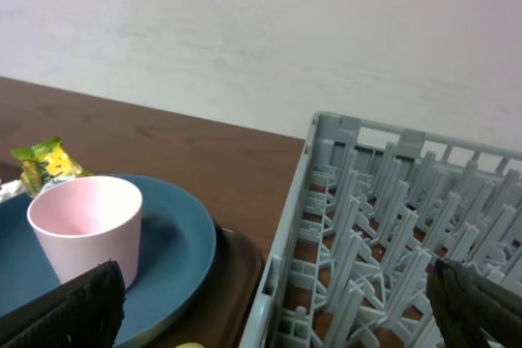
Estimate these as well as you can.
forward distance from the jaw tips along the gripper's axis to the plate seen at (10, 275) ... 12.6 cm
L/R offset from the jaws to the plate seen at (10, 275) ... 21.8 cm left
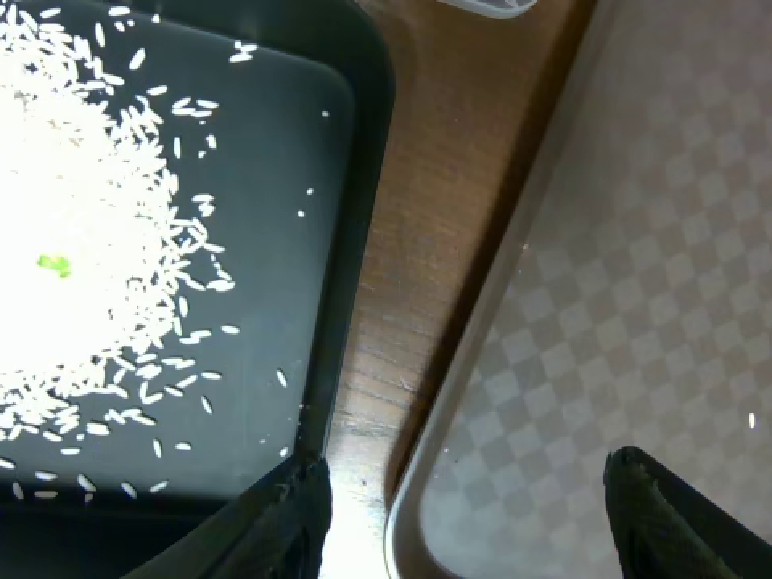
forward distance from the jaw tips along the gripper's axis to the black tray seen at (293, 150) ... 10.9 cm
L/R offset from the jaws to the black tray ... 5.7 cm left
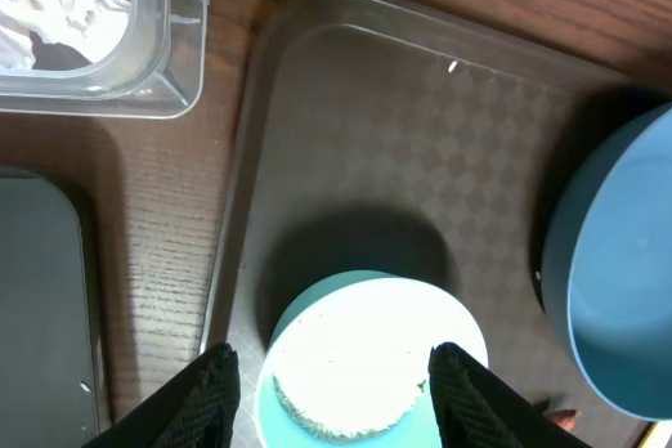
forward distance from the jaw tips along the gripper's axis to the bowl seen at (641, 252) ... 17.7 cm
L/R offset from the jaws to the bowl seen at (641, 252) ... 21.6 cm right
